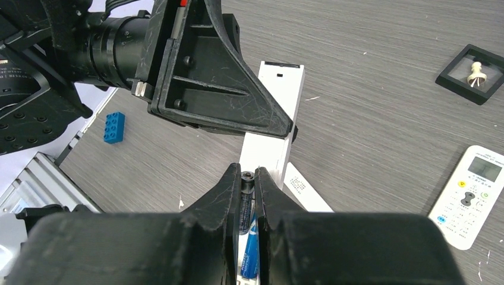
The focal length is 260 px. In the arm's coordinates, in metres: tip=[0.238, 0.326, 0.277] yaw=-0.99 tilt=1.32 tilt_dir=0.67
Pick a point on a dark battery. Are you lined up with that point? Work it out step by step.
Dark battery: pixel (247, 175)
Going straight down, the gripper lands at: (248, 172)
Offset right in the picture ≈ 0.002 m
Offset up in the picture ≈ -0.004 m
Picture right, in the arm's axes = (cos(yaw), sin(yaw)) = (cos(-0.99), sin(-0.99)) = (0.549, -0.836)
Picture up, in the arm's axes = (-sin(yaw), cos(yaw)) = (0.836, 0.549)
Move = offset right * picture right + offset up * picture up = 0.002 * (0.549, -0.836) + (-0.004) * (0.836, 0.549) = (-0.002, -0.004) m
Goal = tip + move = (0.238, 0.326) + (-0.002, -0.004) = (0.236, 0.322) m
Distance to move = sqrt((-0.002)^2 + (-0.004)^2) = 0.004 m
Lined up (within 0.02 m)? 0.004 < 0.02, so yes
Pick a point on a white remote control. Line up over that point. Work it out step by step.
White remote control: pixel (473, 188)
Going straight down, the gripper lands at: (248, 172)
Offset right in the picture ≈ 0.212 m
Offset up in the picture ≈ 0.035 m (measured parallel to the ground, though from here the point appears below the landing spot)
Picture right, in the arm's axes = (cos(yaw), sin(yaw)) = (cos(-0.99), sin(-0.99)) = (0.549, -0.836)
Picture up, in the arm's axes = (-sin(yaw), cos(yaw)) = (0.836, 0.549)
Move = offset right * picture right + offset up * picture up = 0.212 * (0.549, -0.836) + 0.035 * (0.836, 0.549) = (0.146, -0.158) m
Goal = tip + move = (0.238, 0.326) + (0.146, -0.158) = (0.384, 0.168) m
Distance to move = sqrt(0.146^2 + (-0.158)^2) = 0.215 m
Already lined up (within 0.02 m)? 0.215 >= 0.02, so no
